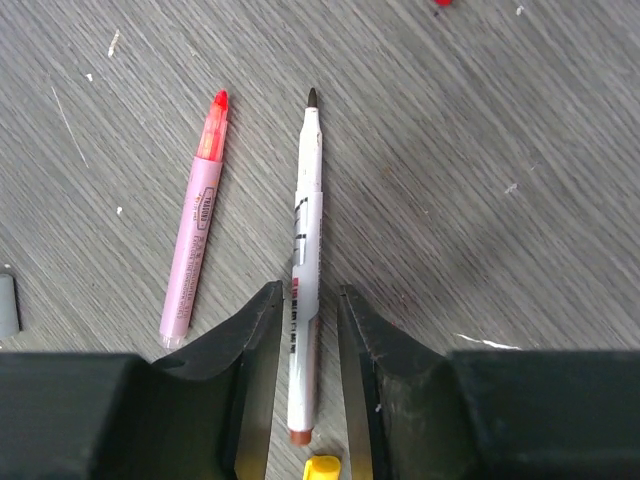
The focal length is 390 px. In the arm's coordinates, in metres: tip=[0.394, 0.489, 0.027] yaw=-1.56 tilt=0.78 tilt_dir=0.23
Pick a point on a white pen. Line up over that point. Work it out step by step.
White pen: pixel (306, 215)
Where the gripper would land: (308, 291)
Error right in the picture ≈ -0.001 m
Error up in the picture ≈ 0.029 m
Picture right, in the arm's axes = (cos(yaw), sin(yaw)) = (cos(-1.56), sin(-1.56)) = (0.011, -1.000)
Picture up, in the arm's axes = (-sin(yaw), cos(yaw)) = (1.000, 0.011)
Move = error right * picture right + error up * picture up = -0.001 * (0.011, -1.000) + 0.029 * (1.000, 0.011) = (0.029, 0.001) m
Target = tip + move = (0.394, 0.489) + (0.029, 0.001) = (0.423, 0.490) m
Distance to move = sqrt(0.029^2 + 0.001^2) = 0.029 m
Already lined up (within 0.02 m)? 0.029 >= 0.02, so no
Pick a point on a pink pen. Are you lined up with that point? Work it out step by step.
Pink pen: pixel (196, 225)
Where the gripper would land: (308, 291)
Error right in the picture ≈ -0.044 m
Error up in the picture ≈ 0.025 m
Picture right, in the arm's axes = (cos(yaw), sin(yaw)) = (cos(-1.56), sin(-1.56)) = (0.011, -1.000)
Picture up, in the arm's axes = (-sin(yaw), cos(yaw)) = (1.000, 0.011)
Move = error right * picture right + error up * picture up = -0.044 * (0.011, -1.000) + 0.025 * (1.000, 0.011) = (0.025, 0.044) m
Target = tip + move = (0.394, 0.489) + (0.025, 0.044) = (0.419, 0.533) m
Distance to move = sqrt(0.025^2 + 0.044^2) = 0.051 m
Lined up (within 0.02 m)? 0.051 >= 0.02, so no
